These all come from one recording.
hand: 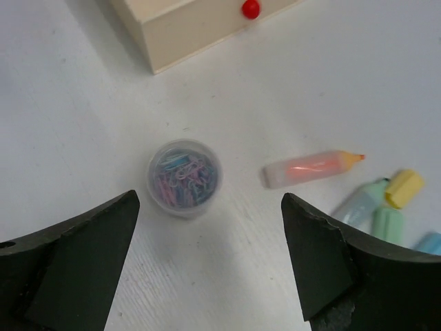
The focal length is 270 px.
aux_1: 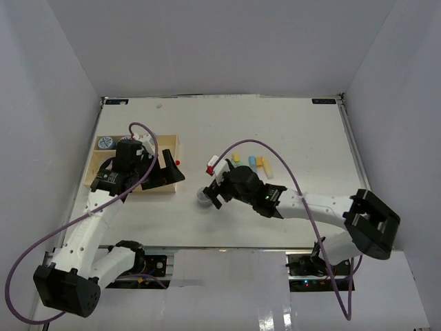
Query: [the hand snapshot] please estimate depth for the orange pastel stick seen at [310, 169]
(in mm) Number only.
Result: 259
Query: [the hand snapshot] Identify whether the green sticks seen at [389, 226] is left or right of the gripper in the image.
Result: right
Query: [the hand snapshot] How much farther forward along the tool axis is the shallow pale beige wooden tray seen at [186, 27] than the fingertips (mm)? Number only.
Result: 168
